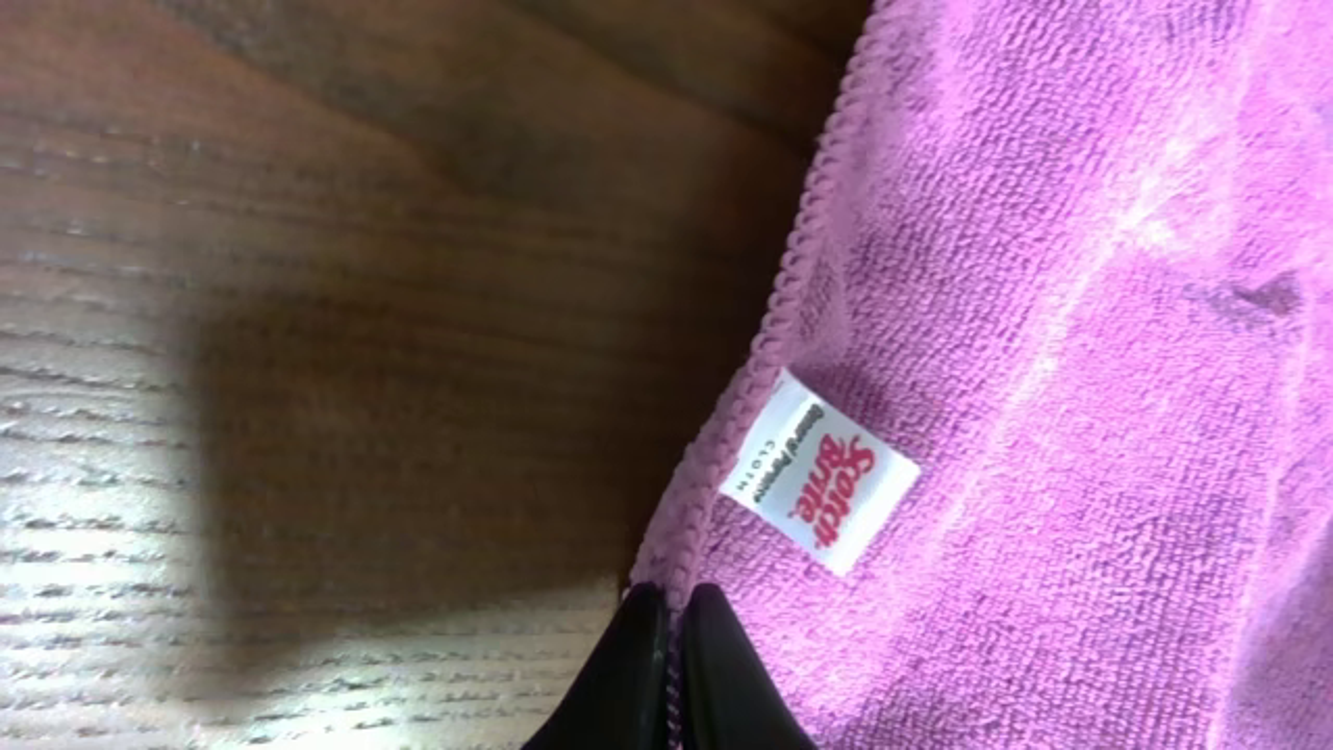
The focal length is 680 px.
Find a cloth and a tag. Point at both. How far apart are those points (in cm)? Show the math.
Cloth: at (1052, 303), depth ≈ 11.3 cm
Tag: at (817, 478), depth ≈ 10.4 cm
Difference across the image ≈ 5.0 cm
Depth difference = 11.3 - 10.4 = 0.9 cm
Total distance = √(difference across the image² + depth difference²) = √(5.0² + 0.9²) = 5.1 cm
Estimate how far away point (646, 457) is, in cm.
10.2
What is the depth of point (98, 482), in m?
0.075
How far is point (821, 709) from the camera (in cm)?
11.7
